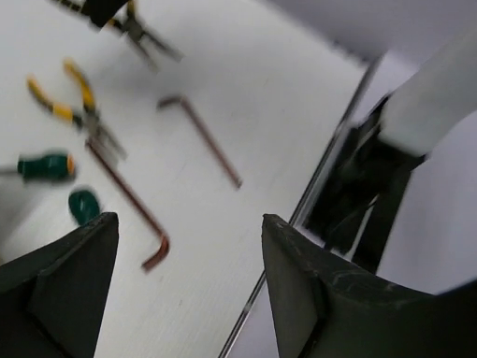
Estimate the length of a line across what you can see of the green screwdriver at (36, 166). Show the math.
Actual size ≈ 8.7 cm
Opposite edges: (4, 166), (74, 166)
Apparent size = 74 − 4 = 70 px
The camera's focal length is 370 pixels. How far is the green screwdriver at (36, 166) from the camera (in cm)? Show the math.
Depth = focal length × actual size ÷ apparent size = 370 × 8.7 ÷ 70 = 46.0 cm
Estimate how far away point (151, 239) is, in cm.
44.3
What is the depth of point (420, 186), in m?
0.565
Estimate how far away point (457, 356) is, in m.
0.040
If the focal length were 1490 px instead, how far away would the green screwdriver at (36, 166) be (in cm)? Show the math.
Depth = focal length × actual size ÷ apparent size = 1490 × 8.7 ÷ 70 = 185.2 cm
